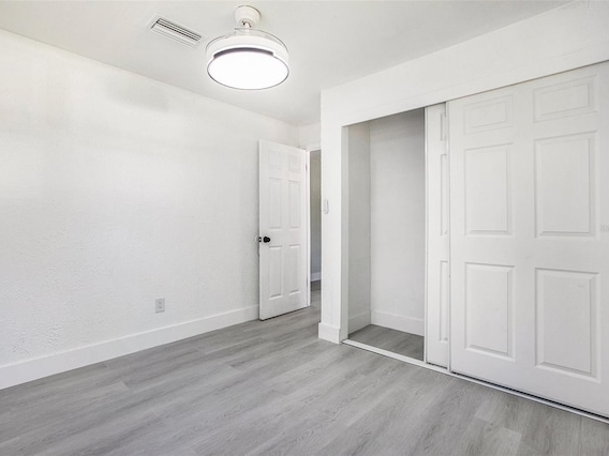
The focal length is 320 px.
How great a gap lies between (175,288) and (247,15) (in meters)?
2.44

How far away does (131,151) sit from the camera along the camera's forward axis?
2.86 meters

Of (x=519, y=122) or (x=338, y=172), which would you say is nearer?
(x=519, y=122)

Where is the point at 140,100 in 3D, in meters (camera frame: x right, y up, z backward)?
(-1.51, 1.18, -2.93)

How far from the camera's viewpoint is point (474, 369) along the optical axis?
94.4 inches

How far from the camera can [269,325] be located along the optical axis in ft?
12.0

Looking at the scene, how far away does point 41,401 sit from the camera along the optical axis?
6.73 feet

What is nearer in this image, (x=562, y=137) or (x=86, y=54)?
(x=562, y=137)

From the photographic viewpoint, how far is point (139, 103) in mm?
2927

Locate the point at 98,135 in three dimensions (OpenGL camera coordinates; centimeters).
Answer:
(-174, 78, -267)

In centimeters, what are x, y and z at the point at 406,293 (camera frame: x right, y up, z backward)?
(110, -71, -351)

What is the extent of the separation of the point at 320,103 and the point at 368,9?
5.24 ft

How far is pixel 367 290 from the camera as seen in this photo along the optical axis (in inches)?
146

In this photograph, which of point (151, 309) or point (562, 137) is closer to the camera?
point (562, 137)

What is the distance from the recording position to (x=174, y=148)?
10.4 ft

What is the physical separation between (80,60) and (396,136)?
9.82 feet

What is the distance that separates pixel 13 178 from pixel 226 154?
6.22 ft

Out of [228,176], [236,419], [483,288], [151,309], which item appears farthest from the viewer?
[228,176]

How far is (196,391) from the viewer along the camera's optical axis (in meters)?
2.21

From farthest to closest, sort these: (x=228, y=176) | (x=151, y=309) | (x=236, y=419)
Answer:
1. (x=228, y=176)
2. (x=151, y=309)
3. (x=236, y=419)

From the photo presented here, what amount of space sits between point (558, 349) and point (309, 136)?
3.49m

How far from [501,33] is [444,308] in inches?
80.0

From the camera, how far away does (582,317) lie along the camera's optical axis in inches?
78.6
